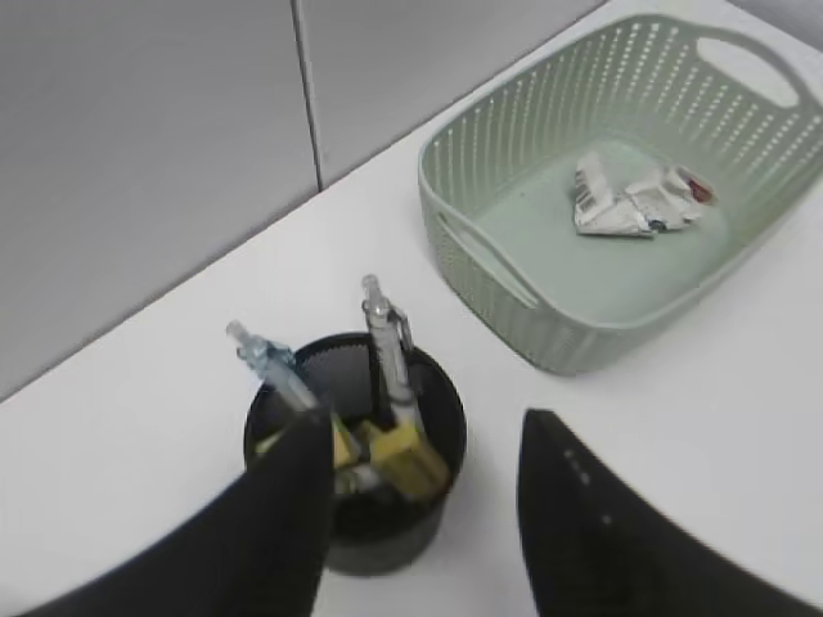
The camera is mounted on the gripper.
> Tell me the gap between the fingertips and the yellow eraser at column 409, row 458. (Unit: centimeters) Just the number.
11.9
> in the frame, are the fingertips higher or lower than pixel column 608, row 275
lower
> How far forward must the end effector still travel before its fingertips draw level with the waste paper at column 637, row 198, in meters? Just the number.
0.291
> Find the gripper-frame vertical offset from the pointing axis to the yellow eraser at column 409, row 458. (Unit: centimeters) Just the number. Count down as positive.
6.8
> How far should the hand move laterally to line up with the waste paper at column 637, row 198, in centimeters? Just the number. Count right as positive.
13.6
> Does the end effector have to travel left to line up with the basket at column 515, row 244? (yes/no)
no
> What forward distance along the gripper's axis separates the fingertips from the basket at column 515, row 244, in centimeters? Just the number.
28.6
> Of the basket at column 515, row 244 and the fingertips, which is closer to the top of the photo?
the basket at column 515, row 244
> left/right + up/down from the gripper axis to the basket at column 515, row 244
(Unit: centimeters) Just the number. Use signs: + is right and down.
(6.1, 4.4)
